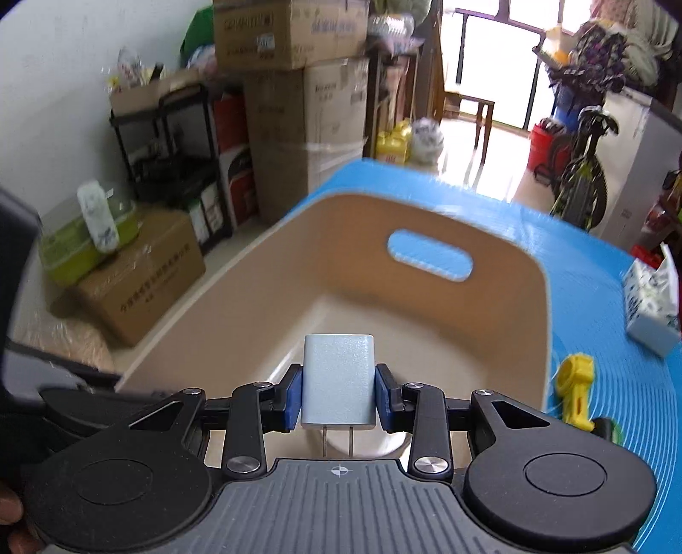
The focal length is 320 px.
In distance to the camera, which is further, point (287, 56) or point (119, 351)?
point (119, 351)

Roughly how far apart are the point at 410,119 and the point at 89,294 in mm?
1867

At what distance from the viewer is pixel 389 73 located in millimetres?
1202

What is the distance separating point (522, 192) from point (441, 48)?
0.996 m

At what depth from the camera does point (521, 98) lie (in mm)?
2137

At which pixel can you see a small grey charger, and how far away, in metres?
(339,382), 0.126 metres

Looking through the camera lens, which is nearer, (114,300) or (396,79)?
(114,300)

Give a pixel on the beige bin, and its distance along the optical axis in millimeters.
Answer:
(503, 315), 254 millimeters

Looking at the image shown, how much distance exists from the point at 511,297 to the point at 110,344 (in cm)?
103.2

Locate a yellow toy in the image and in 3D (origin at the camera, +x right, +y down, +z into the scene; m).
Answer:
(578,386), at (0.223, 0.080, 0.229)

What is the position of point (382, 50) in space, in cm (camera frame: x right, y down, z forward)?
(15.7, -91.1, 89.0)

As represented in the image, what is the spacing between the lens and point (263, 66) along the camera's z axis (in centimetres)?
65.5

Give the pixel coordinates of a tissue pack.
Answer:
(652, 307)

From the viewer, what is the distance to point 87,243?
2.091 ft

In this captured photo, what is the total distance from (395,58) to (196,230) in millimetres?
1290

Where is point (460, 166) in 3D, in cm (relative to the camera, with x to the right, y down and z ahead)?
(72.7, -80.8, 170.4)

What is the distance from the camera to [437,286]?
290 mm

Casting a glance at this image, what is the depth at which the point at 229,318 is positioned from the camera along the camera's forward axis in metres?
0.214

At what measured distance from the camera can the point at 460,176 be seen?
63.43 inches

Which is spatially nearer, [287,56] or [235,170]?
[287,56]

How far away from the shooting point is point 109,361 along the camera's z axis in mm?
702
